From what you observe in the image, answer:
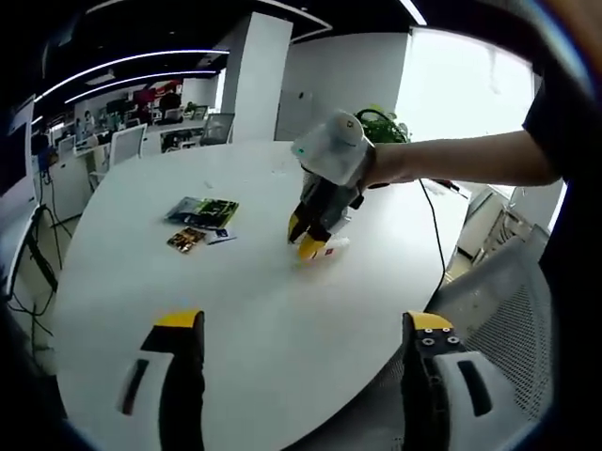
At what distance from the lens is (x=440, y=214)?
2.106 feet

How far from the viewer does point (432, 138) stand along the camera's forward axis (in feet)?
6.16

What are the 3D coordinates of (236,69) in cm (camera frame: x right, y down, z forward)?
(-98.2, -225.6, 207.0)

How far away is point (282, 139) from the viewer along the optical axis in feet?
11.81

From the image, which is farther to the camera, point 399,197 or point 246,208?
point 399,197

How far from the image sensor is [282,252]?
34.7 centimetres

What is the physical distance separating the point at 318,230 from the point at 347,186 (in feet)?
0.23

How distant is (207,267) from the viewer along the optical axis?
0.29 metres

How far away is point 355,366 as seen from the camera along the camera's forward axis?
189 mm

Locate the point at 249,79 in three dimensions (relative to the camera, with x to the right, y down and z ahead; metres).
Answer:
(-0.783, -2.084, 2.186)

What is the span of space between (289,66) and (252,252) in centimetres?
422.2

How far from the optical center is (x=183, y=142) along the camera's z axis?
72.65 inches

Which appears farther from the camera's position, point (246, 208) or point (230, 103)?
point (230, 103)

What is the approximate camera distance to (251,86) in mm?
2281

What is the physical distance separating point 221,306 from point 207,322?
3.2 centimetres

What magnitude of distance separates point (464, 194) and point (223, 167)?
1.58 m

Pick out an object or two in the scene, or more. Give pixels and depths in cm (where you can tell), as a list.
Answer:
- small gold packet (185, 240): 32.4 cm
- green-and-black flat packet (206, 210): 41.0 cm
- white tube (334, 247): 36.6 cm
- mesh chair (508, 300)
- white table (263, 311): 24.2 cm

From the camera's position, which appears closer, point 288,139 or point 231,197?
point 231,197
